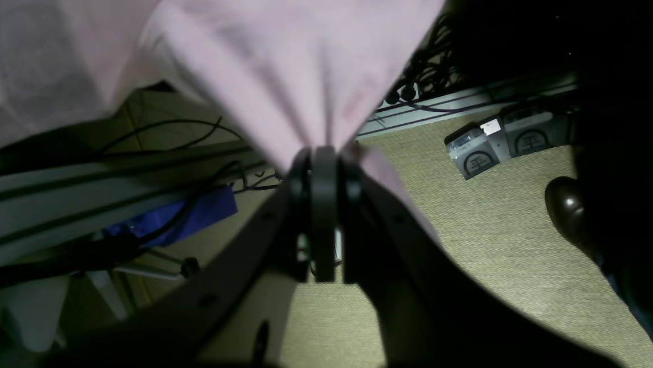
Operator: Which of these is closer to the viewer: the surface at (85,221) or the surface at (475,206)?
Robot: surface at (85,221)
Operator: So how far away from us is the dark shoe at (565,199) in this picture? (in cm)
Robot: 71.7
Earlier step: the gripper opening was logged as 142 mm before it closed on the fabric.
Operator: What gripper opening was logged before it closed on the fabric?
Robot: The logged gripper opening was 142 mm.
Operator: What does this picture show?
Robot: A dark gripper holds up pale pink fabric above a beige carpet, with cables, metal frame bars, a grey device and a dark shoe below.
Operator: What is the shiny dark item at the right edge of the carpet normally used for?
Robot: Wearing on a foot
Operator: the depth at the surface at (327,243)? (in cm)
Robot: 9.4
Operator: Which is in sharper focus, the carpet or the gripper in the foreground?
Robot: The carpet
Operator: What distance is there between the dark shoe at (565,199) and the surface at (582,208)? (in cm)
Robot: 3.9
